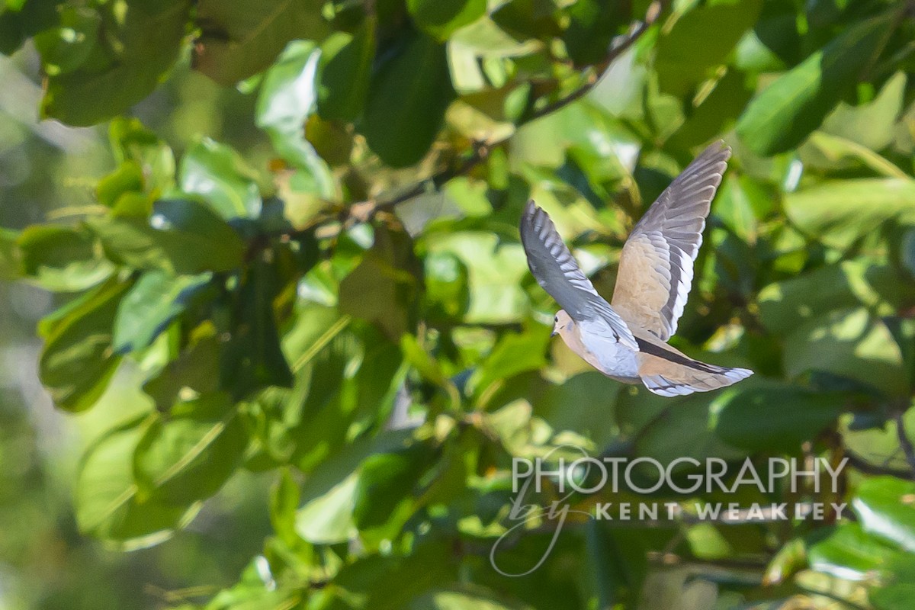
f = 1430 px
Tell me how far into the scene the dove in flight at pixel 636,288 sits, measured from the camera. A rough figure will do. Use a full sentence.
The distance from the camera to the dove in flight at pixel 636,288 is 1.6 m.
